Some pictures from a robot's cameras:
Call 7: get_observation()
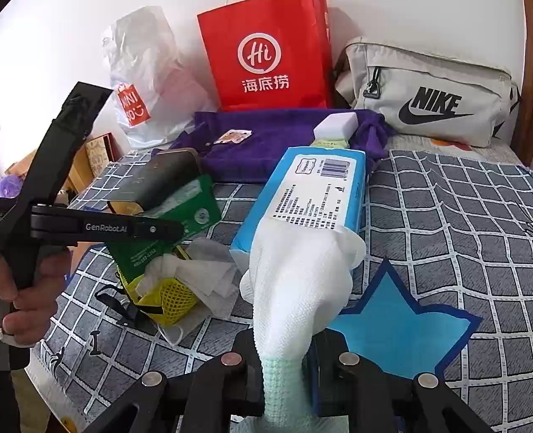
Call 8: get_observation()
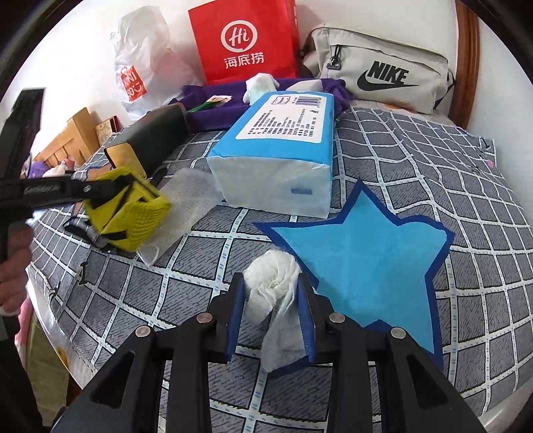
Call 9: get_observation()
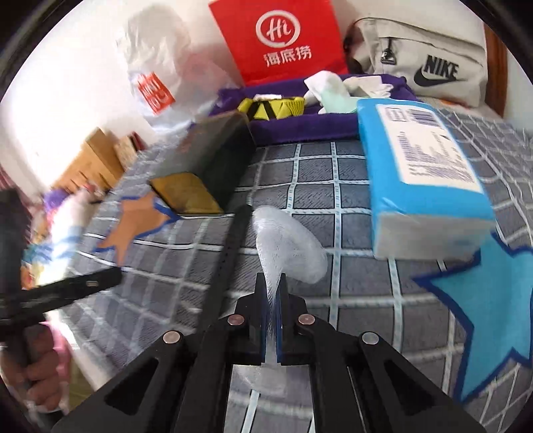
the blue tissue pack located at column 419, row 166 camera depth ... 10.0 centimetres.
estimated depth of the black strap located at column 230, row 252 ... 17.4 centimetres.
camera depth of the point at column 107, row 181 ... 74.7 centimetres.
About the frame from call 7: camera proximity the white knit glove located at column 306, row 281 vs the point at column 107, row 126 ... The white knit glove located at column 306, row 281.
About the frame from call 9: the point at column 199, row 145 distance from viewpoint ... 18.5 centimetres.
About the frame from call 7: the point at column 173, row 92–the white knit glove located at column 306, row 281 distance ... 51.8 centimetres.
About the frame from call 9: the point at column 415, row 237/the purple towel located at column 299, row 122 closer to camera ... The point at column 415, row 237.
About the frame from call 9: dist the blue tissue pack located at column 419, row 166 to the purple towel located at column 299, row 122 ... 15.8 centimetres.
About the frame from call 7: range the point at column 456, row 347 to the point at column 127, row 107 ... 66.2 centimetres.
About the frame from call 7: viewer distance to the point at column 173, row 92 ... 46.4 centimetres.
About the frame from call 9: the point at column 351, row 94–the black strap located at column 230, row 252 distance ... 27.4 centimetres.
